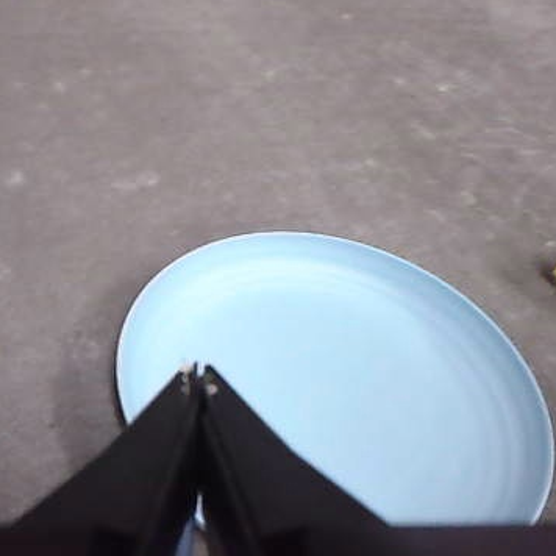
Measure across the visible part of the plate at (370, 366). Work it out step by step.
Actual size ≈ 20.7 cm
Opposite edges: (143, 291), (551, 451)
Size in pixels = sqrt((551 - 143)^2 + (451 - 291)^2) = 438 px
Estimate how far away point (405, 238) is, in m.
0.472
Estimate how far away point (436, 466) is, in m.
0.331
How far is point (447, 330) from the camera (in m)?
0.390
